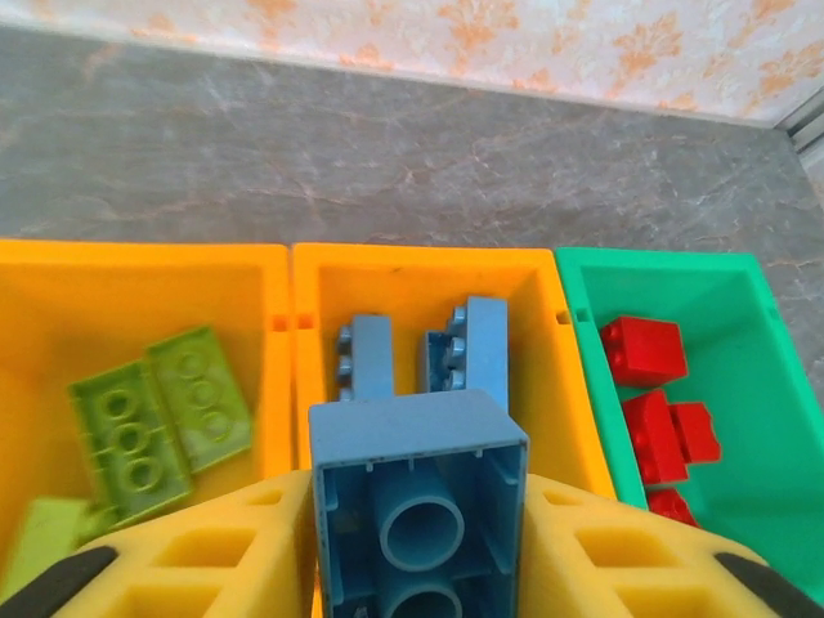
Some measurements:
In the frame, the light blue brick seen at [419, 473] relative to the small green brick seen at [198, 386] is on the right.
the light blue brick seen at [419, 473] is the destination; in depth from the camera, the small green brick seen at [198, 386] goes closer
